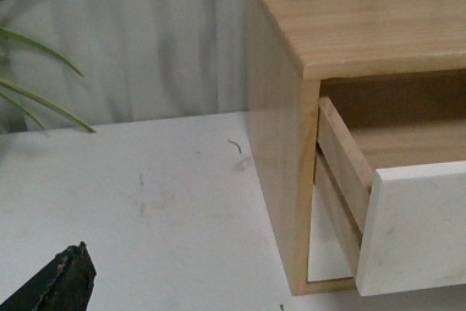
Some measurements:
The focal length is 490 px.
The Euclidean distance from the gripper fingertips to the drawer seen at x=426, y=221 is 155 mm.
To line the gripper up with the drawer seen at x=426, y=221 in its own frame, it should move 84 mm right and 81 mm down.
